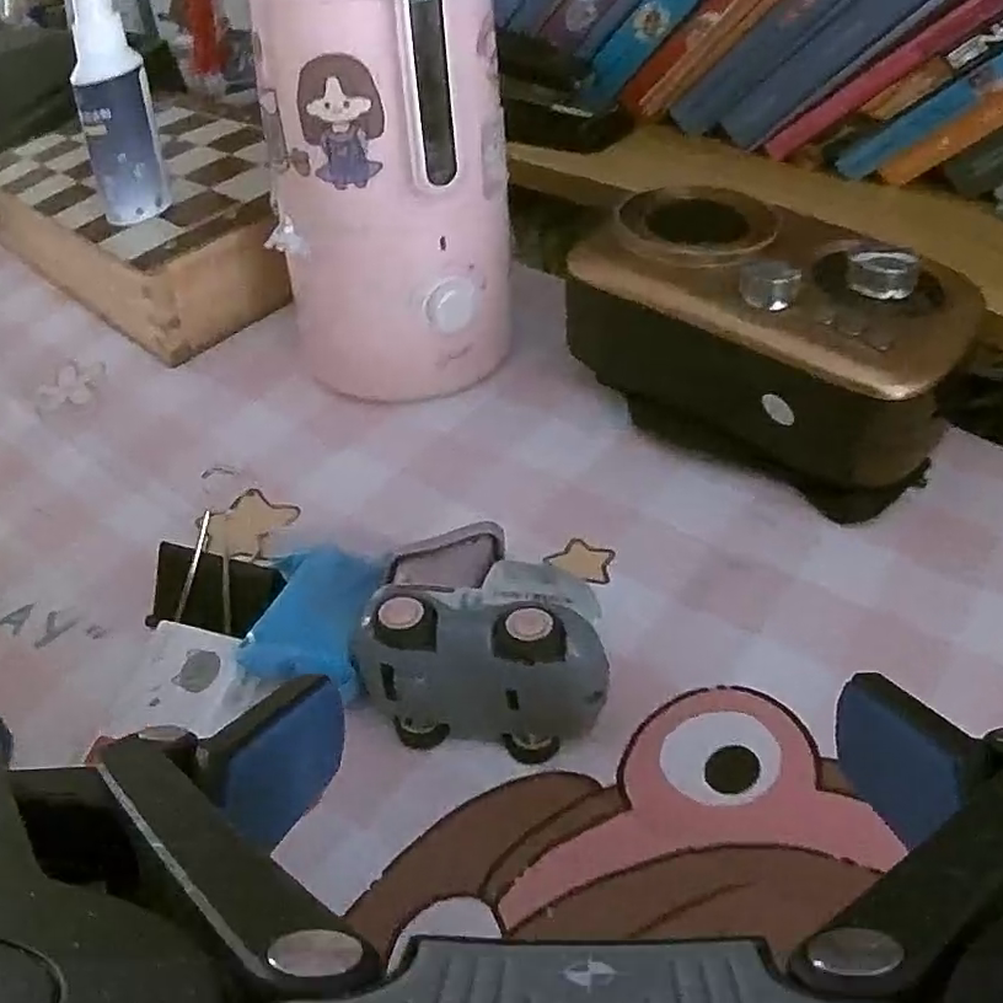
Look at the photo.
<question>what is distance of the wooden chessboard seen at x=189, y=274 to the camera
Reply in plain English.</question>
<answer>The camera is 34.7 cm from the wooden chessboard seen at x=189, y=274.</answer>
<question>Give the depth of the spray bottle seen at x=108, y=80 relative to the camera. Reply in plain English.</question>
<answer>It's about 31.9 cm away.</answer>
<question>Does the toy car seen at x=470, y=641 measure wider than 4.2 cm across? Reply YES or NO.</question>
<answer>YES</answer>
